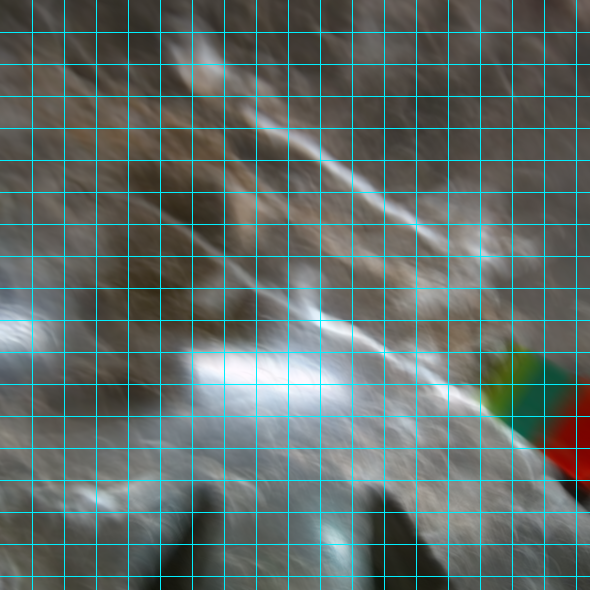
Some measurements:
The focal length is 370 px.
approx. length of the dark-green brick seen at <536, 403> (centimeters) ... 3.2
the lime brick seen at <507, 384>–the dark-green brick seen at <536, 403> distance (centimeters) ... 1.4
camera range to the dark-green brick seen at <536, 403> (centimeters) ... 15.7
